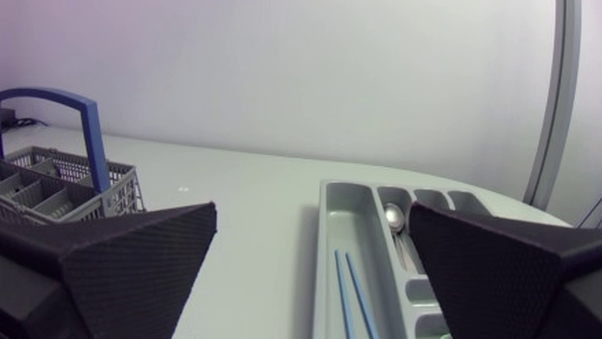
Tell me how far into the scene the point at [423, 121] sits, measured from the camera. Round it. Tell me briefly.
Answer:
Roughly 78 cm from the viewpoint.
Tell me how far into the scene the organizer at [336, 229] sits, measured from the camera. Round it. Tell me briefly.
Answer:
Roughly 48 cm from the viewpoint.
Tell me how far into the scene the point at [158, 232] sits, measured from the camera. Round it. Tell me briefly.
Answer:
Roughly 7 cm from the viewpoint.
